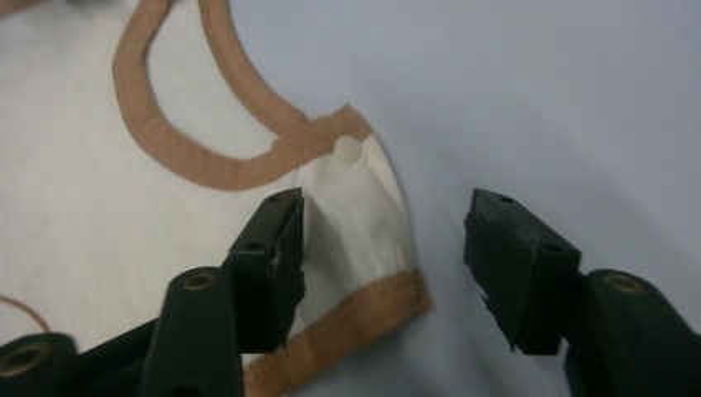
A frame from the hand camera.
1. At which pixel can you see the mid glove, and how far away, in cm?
No mid glove in view, so I can't say.
2. Locate a white snap and estimate the distance from the camera (cm).
348,149, 10.1cm
3. Could you estimate how far point 20,159 is from the camera in cm? Reply in plain English.
Point 20,159 sits 12.7cm from the camera.
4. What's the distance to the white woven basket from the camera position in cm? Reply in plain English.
This image doesn't seem to have a white woven basket in it.
